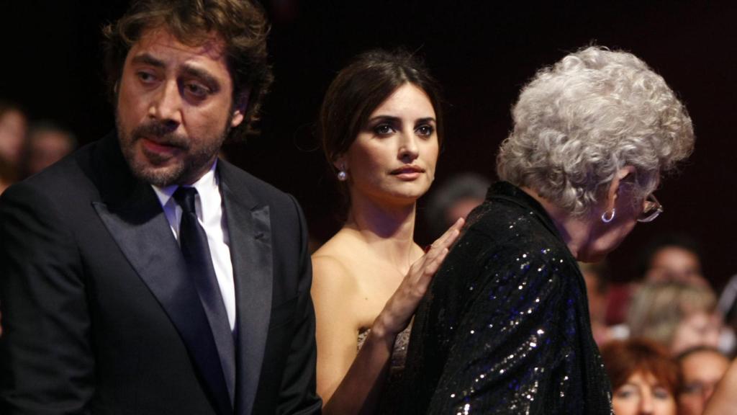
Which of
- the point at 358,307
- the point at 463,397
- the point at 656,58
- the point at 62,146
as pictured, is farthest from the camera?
the point at 656,58

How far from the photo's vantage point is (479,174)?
9.23m

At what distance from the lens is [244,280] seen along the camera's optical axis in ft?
12.8

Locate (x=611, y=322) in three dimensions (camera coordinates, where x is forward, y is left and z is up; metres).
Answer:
(8.82, -0.96, -0.45)

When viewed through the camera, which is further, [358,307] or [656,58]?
[656,58]

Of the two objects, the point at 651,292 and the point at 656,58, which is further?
the point at 656,58

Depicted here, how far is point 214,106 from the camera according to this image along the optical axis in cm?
397

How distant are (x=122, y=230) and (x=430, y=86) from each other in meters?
1.97

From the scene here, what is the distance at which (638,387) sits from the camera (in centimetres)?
632

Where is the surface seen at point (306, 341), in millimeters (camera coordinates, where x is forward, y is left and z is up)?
(4223, 116, -253)

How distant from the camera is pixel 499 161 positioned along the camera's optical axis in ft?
13.3

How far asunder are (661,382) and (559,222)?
2.65 metres

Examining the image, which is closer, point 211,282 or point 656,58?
point 211,282

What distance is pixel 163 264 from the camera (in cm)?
369

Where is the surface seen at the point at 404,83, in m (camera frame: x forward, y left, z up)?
(5.40, -0.09, 0.30)

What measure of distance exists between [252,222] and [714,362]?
3067 mm

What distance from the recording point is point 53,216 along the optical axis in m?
3.55

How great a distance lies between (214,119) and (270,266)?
0.96 feet

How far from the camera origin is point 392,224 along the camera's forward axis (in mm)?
5340

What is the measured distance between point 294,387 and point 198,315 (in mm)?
470

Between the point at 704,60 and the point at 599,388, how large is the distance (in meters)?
6.18

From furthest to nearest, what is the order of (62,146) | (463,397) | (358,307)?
(62,146), (358,307), (463,397)

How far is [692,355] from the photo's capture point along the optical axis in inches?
269
